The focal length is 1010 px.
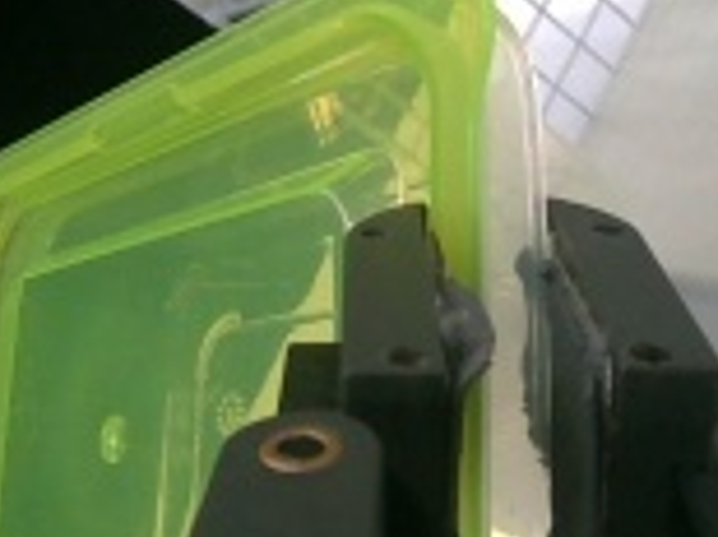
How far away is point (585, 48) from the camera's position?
0.49 m

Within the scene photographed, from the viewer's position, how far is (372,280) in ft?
0.31

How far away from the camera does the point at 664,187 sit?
39.7 cm

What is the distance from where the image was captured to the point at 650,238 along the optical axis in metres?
0.39

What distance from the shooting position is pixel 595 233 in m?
0.10

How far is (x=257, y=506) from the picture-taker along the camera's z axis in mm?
67

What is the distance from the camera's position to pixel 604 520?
8.0 cm

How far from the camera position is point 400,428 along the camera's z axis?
0.260 feet

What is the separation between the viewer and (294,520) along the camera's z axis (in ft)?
0.21
